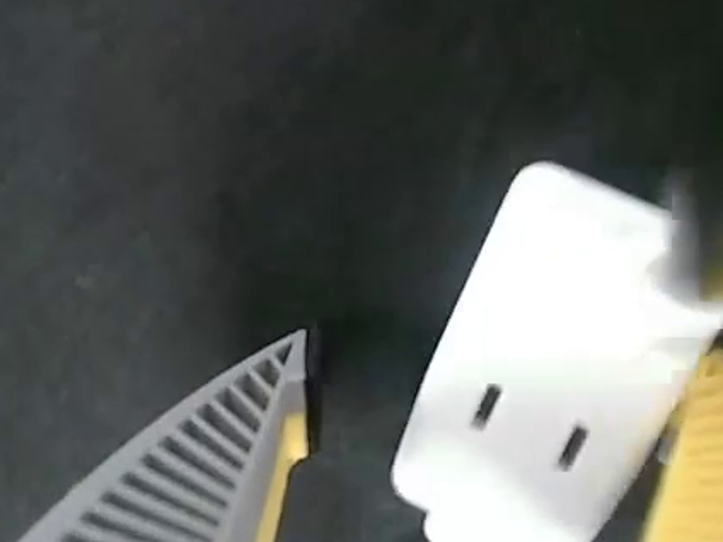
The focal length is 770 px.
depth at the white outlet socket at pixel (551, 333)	103 millimetres
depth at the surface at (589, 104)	113 millimetres
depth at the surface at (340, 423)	132 millimetres
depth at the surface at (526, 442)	106 millimetres
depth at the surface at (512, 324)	104 millimetres
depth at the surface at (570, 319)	102 millimetres
